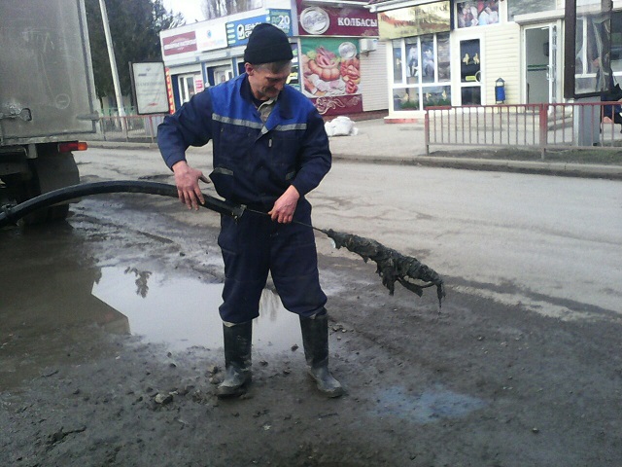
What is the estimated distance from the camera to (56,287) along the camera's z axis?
6207 millimetres

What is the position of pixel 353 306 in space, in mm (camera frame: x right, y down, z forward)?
(330, 574, 5086)

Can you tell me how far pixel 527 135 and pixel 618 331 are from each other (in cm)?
983

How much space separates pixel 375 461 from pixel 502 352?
1.46 meters

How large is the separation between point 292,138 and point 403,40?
20.5 m

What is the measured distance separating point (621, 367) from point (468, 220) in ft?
14.0

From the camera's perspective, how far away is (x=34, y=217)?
29.6 feet

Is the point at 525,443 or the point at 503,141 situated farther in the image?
the point at 503,141

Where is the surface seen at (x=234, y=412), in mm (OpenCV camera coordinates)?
(-412, 964, 3516)

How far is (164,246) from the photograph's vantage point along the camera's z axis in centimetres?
757

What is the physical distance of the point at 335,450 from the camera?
10.1ft

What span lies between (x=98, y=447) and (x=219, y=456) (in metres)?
0.64

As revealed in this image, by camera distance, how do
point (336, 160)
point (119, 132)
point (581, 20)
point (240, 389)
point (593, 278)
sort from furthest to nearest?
point (119, 132)
point (336, 160)
point (581, 20)
point (593, 278)
point (240, 389)

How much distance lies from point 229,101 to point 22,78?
508 cm

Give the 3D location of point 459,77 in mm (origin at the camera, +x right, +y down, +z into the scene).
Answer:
(4855, -5110, 21312)

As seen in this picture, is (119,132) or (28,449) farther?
(119,132)

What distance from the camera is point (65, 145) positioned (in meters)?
8.19

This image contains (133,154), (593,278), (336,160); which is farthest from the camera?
(133,154)

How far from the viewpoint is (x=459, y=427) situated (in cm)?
321

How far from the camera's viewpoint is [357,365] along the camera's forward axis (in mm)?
4020

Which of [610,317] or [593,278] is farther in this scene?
[593,278]

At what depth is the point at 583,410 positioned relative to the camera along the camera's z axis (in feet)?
10.9

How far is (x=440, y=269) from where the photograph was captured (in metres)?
5.97
